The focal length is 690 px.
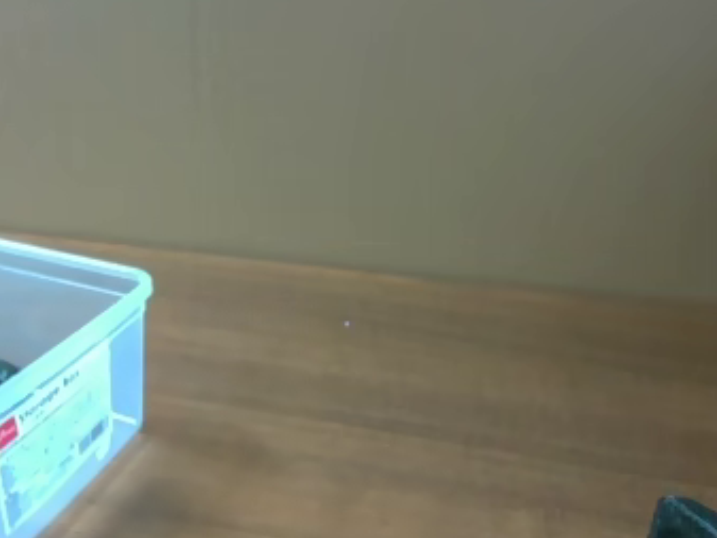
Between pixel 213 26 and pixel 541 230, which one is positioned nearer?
pixel 213 26

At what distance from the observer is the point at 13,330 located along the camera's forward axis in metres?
0.414

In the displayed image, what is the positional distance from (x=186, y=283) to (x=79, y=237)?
156mm

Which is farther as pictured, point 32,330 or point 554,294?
point 554,294

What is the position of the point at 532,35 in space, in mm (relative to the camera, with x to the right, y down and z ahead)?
(135, -182, 547)

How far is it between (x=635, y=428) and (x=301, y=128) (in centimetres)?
35.0

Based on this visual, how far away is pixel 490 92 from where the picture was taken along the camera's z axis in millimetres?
568

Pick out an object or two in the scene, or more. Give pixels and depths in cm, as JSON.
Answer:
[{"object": "white label", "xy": [45, 436], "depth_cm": 29.9}]

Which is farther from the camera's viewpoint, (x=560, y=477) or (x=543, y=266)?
(x=543, y=266)

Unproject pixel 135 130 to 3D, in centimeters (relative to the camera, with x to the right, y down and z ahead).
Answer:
(-20.3, -12.5, 61.5)

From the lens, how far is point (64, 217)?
2.168ft

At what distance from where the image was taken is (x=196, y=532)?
0.336 m

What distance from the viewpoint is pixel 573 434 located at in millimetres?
436

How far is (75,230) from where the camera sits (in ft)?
2.182

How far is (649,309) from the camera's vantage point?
0.608 meters

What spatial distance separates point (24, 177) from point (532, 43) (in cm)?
47.8

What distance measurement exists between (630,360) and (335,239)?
0.268 metres

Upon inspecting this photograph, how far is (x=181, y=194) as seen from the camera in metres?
0.635
